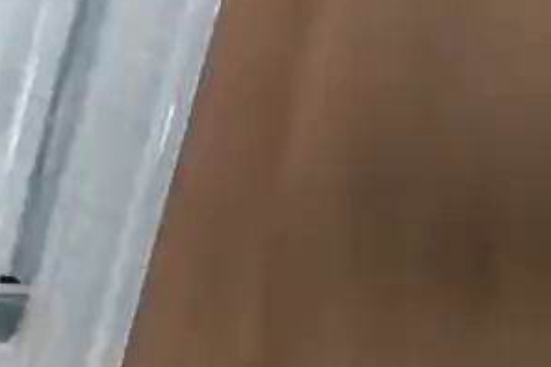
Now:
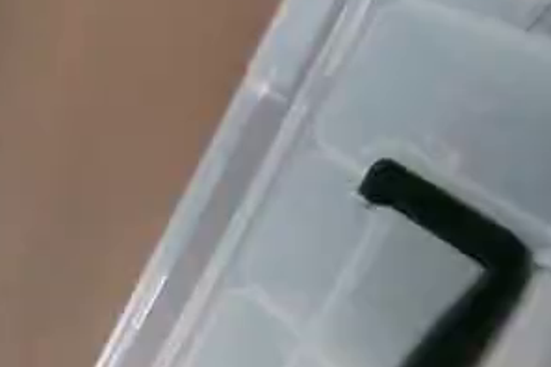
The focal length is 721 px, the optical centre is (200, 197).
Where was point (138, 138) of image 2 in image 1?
out of view
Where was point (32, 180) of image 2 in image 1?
out of view
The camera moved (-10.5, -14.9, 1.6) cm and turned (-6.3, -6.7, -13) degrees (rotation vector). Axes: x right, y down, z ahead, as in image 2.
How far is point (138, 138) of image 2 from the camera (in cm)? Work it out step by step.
Match in image 1: out of view, so can't triangulate
Estimated depth: about 43.5 cm
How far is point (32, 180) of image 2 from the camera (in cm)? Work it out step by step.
Match in image 1: out of view, so can't triangulate
Estimated depth: about 49.4 cm
